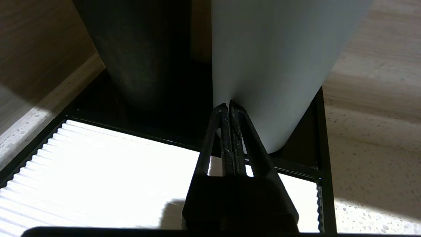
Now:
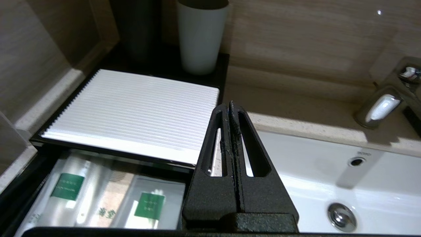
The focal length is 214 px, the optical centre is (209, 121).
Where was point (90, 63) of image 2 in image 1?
[68, 96]
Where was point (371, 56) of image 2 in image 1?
out of view
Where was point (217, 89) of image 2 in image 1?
[314, 185]
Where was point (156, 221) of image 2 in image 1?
out of view
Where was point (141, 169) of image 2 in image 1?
out of view
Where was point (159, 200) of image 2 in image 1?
out of view
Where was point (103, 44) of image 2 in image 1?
[99, 59]
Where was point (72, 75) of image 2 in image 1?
[29, 123]
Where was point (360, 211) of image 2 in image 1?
out of view
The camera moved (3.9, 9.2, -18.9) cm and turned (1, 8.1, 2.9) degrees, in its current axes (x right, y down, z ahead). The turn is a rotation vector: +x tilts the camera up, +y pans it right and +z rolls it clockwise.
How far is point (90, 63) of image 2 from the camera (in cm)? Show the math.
Same point in image 1: (68, 96)
Lens distortion: small
Corrected for the turn = (68, 96) rotated by (-1, -8.1, -2.9) degrees = (19, 106)
Shift in x = 19 - 90 = -71 px
Pixels from centre = 19 - 209 = -190 px
Depth = (focal length × move right - pixels from centre × move ahead) / shift = (214 × 3.9 - (-190) × (-18.9)) / (-71) = (834.6 - 3591) / (-71) = -2756.4 / (-71) = 38.8 cm
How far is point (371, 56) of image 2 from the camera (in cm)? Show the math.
Same point in image 1: out of view, so can't triangulate
Estimated depth ≈ 36.8 cm
